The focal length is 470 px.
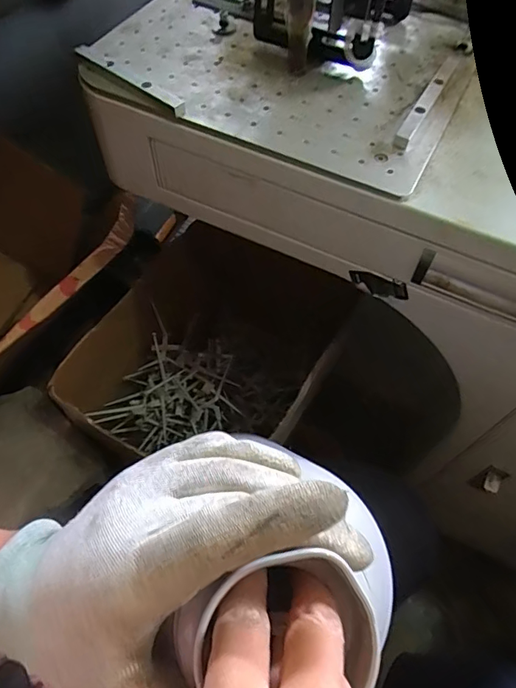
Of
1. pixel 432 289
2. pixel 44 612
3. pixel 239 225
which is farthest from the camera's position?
pixel 239 225

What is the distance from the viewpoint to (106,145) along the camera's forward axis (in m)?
0.485

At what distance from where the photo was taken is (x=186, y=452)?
0.218 metres

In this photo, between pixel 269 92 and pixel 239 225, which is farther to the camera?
pixel 239 225

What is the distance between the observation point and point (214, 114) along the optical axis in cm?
41.5

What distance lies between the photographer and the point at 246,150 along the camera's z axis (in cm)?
40.3

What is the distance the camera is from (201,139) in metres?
0.417

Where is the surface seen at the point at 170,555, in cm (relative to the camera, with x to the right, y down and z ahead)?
(-3.0, 7.4, 16.5)

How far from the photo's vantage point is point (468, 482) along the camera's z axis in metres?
0.657

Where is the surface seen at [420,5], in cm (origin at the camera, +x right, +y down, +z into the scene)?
(17.6, -36.6, 51.1)

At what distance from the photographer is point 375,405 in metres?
0.849

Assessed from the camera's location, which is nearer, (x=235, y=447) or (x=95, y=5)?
(x=235, y=447)

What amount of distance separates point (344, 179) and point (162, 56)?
0.228 metres

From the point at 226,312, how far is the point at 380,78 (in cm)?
53.2

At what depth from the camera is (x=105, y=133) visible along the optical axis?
0.472 m

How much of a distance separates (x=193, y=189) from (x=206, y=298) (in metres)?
0.406

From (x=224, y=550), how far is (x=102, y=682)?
0.262 feet

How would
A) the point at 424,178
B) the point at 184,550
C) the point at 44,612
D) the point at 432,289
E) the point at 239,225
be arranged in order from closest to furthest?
the point at 184,550, the point at 44,612, the point at 424,178, the point at 432,289, the point at 239,225

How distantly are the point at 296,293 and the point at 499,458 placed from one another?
1.517 feet

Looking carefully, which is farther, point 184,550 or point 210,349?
point 210,349

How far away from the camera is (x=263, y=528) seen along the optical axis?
16.0cm

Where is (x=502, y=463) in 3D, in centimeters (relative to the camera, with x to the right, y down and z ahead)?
(31.3, 15.2, 60.3)

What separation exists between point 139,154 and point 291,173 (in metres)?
0.169
